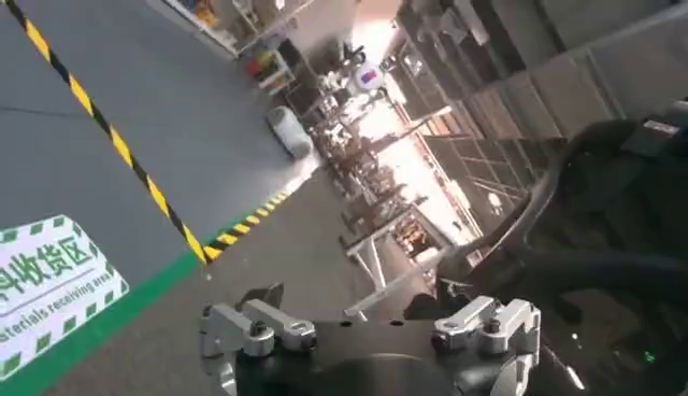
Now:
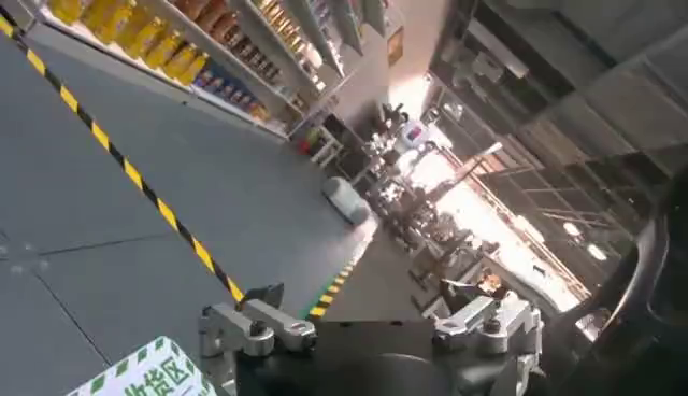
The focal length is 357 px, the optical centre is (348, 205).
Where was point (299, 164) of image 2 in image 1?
[245, 86]
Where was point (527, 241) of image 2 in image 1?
[455, 206]
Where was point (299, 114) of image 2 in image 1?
[252, 31]
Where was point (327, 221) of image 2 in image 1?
[266, 150]
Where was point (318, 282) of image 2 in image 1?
[246, 203]
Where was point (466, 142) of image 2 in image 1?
[418, 100]
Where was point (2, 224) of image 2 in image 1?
out of view
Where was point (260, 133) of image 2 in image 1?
[206, 42]
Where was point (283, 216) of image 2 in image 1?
[219, 133]
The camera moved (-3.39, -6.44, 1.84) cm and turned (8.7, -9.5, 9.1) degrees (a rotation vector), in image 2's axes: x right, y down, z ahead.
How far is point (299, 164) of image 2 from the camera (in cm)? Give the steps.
In image 1: (245, 86)
Lens distortion: small
Without the rotation = (245, 86) rotated by (-8.7, 9.5, -9.1) degrees = (297, 159)
Parallax in y = 159 - 164 = -5 px, too small to triangulate
Estimated depth: about 421.3 cm
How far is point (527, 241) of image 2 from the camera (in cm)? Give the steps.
In image 1: (455, 206)
Lens distortion: small
Without the rotation = (455, 206) rotated by (-8.7, 9.5, -9.1) degrees = (528, 239)
Parallax in y = 239 - 241 = -2 px, too small to triangulate
Estimated depth: about 596.0 cm
